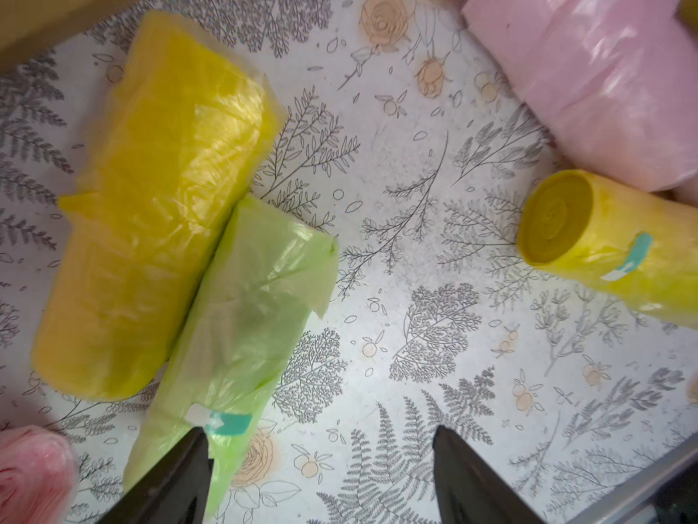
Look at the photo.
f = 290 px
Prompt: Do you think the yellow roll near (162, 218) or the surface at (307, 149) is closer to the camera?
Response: the yellow roll near (162, 218)

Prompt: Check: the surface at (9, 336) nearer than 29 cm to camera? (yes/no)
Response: yes

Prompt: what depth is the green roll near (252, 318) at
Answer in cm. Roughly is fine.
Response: 12 cm

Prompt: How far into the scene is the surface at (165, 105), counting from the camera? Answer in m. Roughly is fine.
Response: 0.11 m

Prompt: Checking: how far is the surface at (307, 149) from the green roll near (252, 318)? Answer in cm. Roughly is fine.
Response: 9 cm

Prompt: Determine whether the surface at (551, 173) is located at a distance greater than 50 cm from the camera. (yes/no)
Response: no

